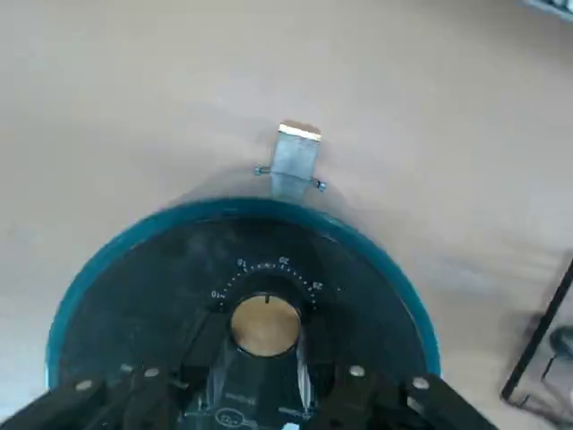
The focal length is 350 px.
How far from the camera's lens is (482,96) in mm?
405

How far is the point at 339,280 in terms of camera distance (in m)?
0.171

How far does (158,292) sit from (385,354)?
12.0 cm

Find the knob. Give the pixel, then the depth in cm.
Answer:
(267, 328), 15.5 cm

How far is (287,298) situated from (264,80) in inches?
12.42

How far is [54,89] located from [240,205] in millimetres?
375

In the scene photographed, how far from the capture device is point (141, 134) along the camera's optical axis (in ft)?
1.349

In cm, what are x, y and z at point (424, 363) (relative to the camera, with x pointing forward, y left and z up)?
(18.1, -7.1, -7.6)

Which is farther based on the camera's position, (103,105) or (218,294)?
(103,105)

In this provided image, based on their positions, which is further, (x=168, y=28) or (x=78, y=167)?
(x=78, y=167)

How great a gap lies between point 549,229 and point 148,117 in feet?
1.684

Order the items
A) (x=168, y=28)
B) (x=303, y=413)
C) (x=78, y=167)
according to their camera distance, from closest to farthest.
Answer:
(x=303, y=413) → (x=168, y=28) → (x=78, y=167)

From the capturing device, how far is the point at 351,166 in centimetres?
41.9

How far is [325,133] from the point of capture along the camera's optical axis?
41.2cm

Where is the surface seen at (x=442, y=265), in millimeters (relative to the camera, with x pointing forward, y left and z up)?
(442, -196, -60)

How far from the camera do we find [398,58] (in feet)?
1.302

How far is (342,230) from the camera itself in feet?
0.546

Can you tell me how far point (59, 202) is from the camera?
425 millimetres
